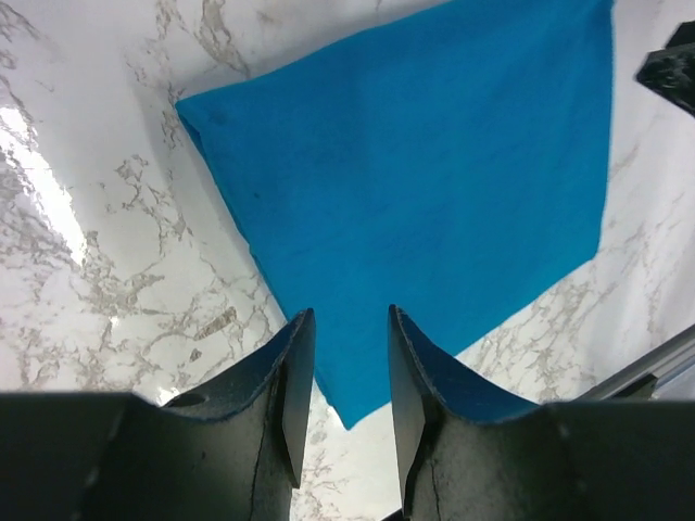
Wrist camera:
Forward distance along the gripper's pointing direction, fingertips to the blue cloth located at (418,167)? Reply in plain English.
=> Measured along the approach axis, the fingertips are short of the blue cloth located at (418,167) by 3.6 inches.
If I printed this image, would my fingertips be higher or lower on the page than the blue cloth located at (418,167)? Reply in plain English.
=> The fingertips are lower in the image.
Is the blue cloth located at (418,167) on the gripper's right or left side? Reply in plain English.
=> To bring the tool in line with the blue cloth located at (418,167), nudge it right.
